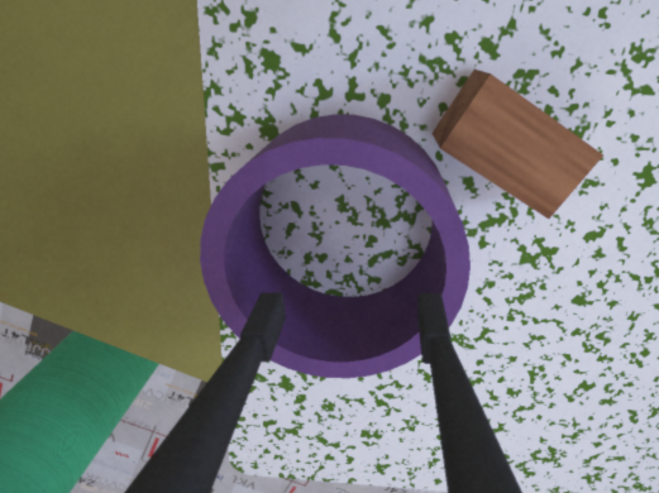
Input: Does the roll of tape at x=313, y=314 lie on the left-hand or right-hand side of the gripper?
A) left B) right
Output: A)
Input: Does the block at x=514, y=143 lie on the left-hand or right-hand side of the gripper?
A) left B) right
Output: B)
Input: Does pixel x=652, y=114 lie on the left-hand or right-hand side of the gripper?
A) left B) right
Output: B)
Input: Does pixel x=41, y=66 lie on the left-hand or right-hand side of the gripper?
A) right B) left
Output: B)
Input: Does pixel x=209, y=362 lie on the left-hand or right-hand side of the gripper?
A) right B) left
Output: B)
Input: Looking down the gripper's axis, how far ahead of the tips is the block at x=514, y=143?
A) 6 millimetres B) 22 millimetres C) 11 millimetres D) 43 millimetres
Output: D)
